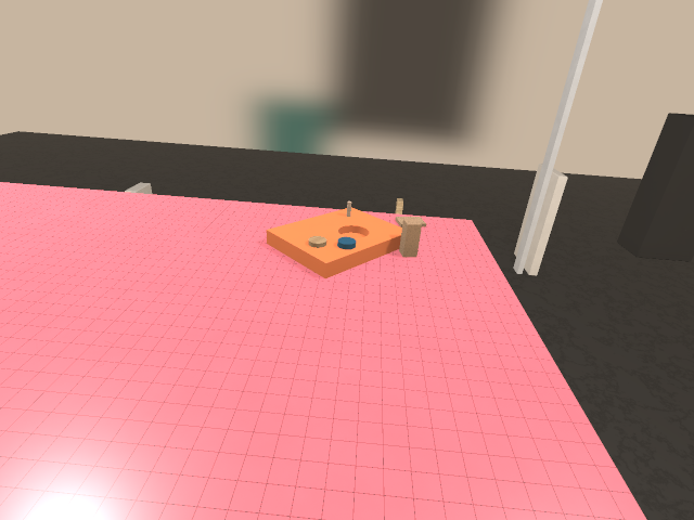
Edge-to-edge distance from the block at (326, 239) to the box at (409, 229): 0.6 centimeters
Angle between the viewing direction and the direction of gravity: 63 degrees
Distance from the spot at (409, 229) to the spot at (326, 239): 13.3 centimeters
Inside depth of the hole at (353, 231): 1.3 centimeters
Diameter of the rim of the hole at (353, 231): 5.3 centimeters
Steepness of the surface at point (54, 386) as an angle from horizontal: 0 degrees
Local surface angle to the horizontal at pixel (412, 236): 90 degrees
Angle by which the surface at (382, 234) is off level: 0 degrees
